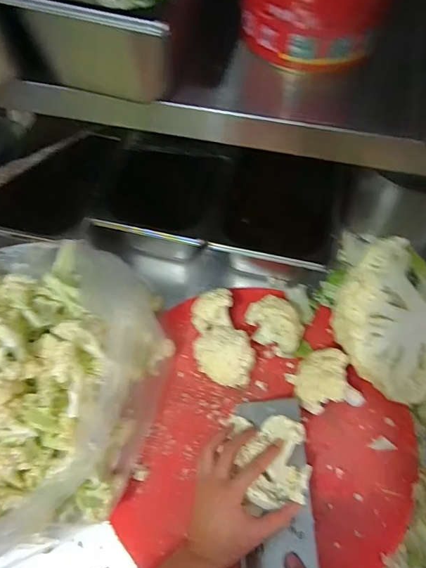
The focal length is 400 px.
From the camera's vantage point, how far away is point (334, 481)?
48.3 cm

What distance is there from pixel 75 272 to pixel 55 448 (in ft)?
0.75

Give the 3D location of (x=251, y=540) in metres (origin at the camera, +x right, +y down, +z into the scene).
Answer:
(0.040, 0.267, 0.402)

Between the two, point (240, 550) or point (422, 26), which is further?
point (422, 26)

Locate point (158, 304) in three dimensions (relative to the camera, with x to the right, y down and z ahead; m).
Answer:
(-0.081, 0.031, 0.594)

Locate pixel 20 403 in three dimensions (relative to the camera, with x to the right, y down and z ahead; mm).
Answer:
(-214, 134, 437)

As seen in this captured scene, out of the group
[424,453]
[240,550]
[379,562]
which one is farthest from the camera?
[424,453]

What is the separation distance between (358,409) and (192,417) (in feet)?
0.72

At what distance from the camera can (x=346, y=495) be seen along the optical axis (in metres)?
0.47

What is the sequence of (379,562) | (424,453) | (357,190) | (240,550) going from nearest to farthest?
(240,550) < (379,562) < (424,453) < (357,190)

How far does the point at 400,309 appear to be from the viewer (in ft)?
1.58

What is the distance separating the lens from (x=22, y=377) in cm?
43.9

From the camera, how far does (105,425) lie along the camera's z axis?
0.46m

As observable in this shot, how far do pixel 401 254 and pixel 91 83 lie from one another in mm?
391

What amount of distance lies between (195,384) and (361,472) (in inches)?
9.38

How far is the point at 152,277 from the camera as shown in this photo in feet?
2.17

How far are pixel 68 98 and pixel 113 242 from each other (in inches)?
10.07

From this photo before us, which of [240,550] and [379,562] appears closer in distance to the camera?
[240,550]

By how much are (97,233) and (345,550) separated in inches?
20.94

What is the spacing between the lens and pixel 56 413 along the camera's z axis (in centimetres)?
44.1

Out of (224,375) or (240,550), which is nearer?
(240,550)

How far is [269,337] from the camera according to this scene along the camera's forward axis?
548mm

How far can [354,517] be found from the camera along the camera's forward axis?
0.46 metres
